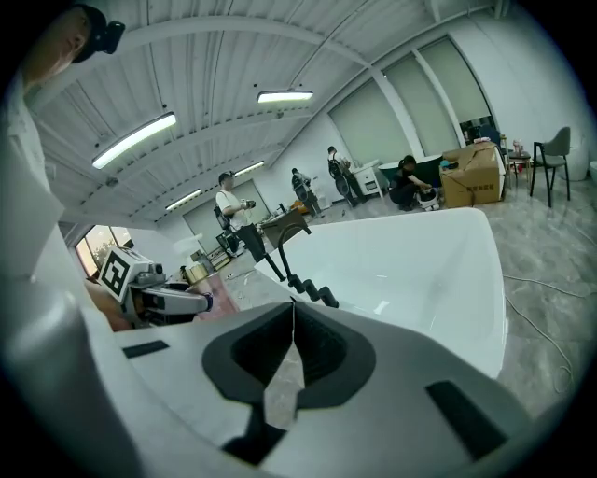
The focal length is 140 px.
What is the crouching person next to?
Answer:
The crouching person is next to a cardboard box.
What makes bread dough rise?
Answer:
Yeast
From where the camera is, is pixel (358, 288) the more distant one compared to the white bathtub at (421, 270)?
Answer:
Yes.
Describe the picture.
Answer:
A fisheye view past a gripper shows a white tub in a bright room with a curved ceiling, where several people are standing or crouching in the background.
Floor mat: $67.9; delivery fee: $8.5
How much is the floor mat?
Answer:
$67.9
